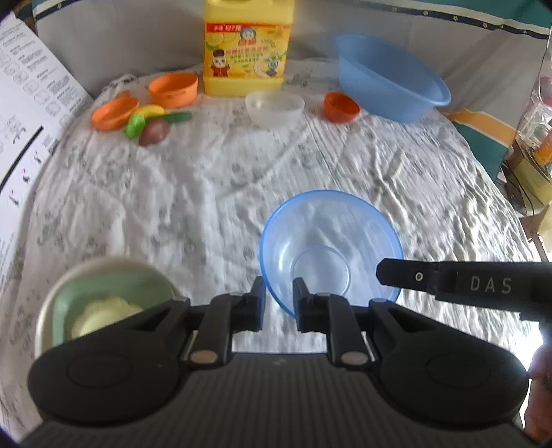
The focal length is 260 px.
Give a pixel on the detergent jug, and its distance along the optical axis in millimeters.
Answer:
(247, 51), 363 millimeters

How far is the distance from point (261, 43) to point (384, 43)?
0.344 metres

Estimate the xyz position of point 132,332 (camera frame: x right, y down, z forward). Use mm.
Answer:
(-45, 34, 64)

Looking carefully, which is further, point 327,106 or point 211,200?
point 327,106

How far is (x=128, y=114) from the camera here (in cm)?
34.7

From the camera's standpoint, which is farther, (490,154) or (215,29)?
(490,154)

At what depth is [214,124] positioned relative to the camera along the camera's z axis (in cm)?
37.4

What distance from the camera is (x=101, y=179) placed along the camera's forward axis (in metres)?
0.293

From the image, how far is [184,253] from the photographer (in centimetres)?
24.9

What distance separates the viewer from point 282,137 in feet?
1.226

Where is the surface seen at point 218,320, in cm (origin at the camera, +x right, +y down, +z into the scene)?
(-2.0, 3.3, 7.9)

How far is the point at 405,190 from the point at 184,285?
0.320 meters

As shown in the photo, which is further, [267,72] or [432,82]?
[432,82]

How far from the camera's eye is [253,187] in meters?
0.308

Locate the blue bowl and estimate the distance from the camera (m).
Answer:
[331, 248], 0.184 m

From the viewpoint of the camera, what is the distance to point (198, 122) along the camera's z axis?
14.75 inches

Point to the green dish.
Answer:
[103,296]

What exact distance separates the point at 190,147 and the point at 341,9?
0.480 m

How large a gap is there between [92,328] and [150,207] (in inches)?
6.06

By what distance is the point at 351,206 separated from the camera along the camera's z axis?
187 mm
